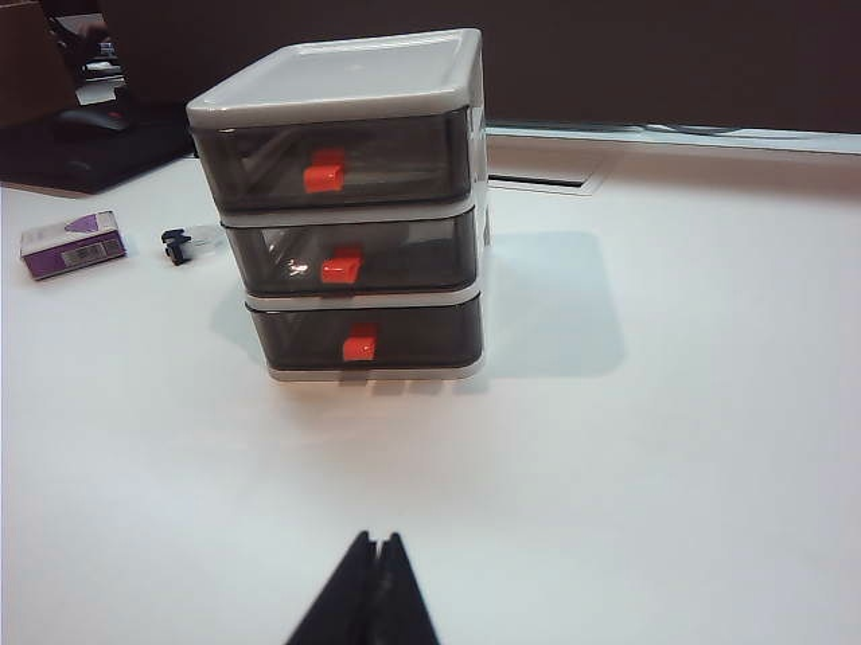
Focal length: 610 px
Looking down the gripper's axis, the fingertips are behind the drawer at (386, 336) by 23 cm.
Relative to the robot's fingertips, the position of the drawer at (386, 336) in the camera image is higher.
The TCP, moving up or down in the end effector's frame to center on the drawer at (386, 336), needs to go 11 cm down.
